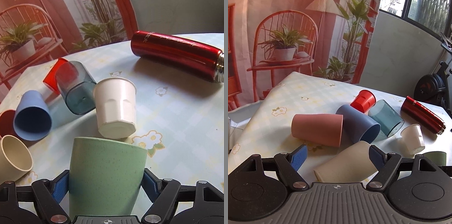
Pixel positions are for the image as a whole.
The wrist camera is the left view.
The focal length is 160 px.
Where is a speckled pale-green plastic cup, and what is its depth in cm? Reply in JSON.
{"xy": [105, 173], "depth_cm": 10.4}
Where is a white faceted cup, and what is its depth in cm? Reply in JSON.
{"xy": [116, 107], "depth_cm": 19.0}
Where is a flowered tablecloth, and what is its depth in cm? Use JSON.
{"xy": [209, 135], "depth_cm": 17.9}
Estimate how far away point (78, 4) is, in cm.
64.3
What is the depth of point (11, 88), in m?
0.49
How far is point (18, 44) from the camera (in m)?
0.66
